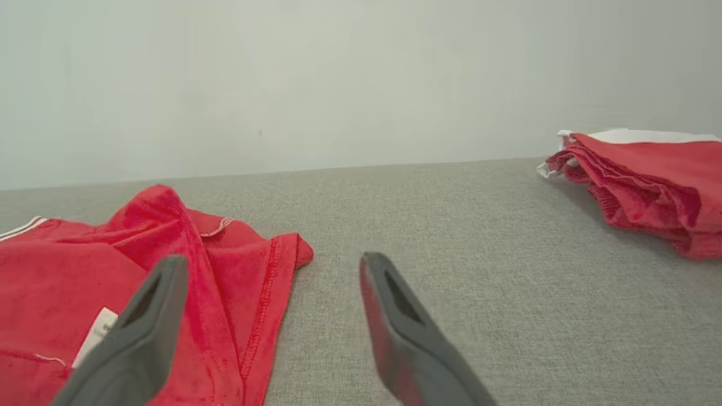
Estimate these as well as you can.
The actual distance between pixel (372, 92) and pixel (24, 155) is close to 565 millimetres.
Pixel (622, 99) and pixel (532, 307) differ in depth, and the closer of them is pixel (532, 307).
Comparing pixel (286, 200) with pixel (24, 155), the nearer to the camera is pixel (286, 200).
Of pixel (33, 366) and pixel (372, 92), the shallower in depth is pixel (33, 366).
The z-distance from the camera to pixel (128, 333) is 75 millimetres.
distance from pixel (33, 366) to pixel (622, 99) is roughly 699 millimetres
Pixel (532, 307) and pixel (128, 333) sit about 233 millimetres from each other.
